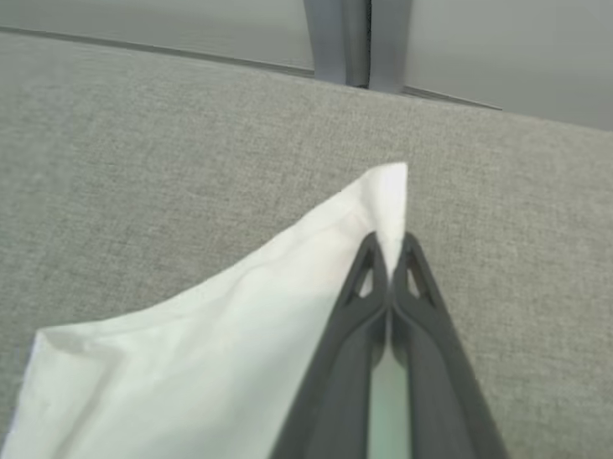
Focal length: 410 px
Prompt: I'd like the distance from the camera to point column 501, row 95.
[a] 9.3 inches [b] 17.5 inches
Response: [b] 17.5 inches

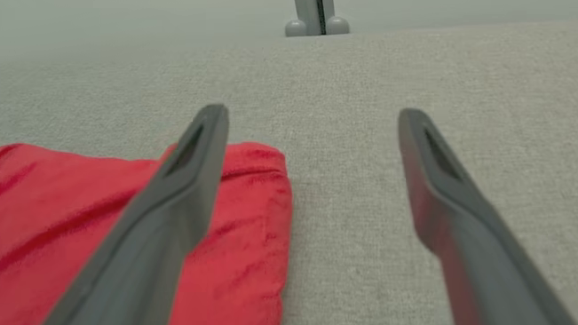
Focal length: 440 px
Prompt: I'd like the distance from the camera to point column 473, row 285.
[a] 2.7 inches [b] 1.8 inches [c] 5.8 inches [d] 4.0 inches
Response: [a] 2.7 inches

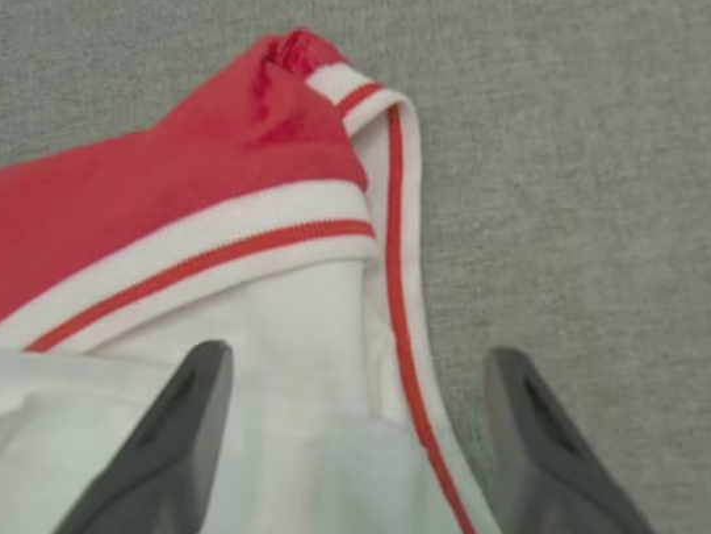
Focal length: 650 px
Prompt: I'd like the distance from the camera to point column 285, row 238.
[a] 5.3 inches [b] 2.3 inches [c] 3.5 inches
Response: [a] 5.3 inches

